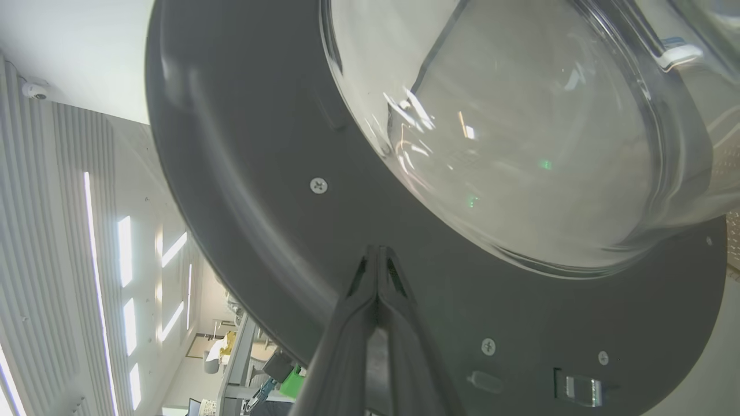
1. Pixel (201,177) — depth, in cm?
11.5 cm from the camera.
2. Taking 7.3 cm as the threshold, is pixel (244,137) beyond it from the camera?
Yes.
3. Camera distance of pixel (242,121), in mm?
Looks like 117 mm.
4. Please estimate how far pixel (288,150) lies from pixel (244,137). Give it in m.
About 0.017 m, straight-line.
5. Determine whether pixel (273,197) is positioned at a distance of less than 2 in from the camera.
No.
